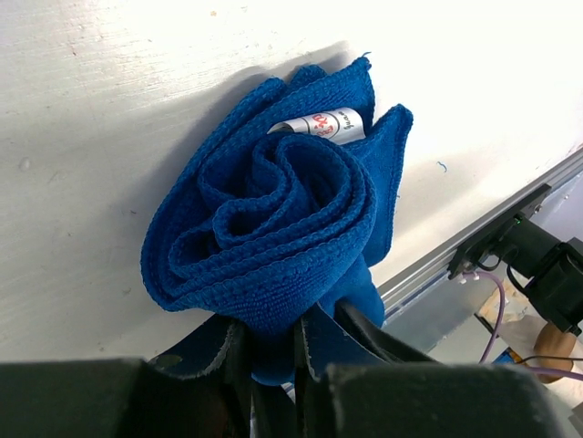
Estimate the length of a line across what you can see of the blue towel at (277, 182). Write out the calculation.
Physical size ≈ 8.7 cm
Edge pixels: (255, 336), (292, 78)
Apparent size = sqrt((292 - 255)^2 + (336 - 78)^2) = 261 px
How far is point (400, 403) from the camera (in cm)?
3.1
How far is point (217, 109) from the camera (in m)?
0.117
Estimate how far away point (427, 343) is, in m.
0.795
